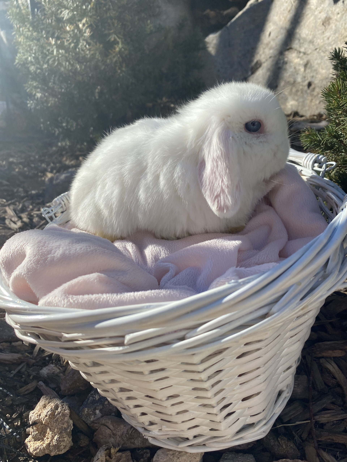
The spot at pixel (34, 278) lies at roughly 39.9 cm from the camera.
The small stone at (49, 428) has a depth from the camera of 45.9 cm.
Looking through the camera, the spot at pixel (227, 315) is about 33.3 cm away.
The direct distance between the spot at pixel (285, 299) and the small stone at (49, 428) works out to 24.7 cm.
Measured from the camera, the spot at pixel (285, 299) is 34.2 cm away.
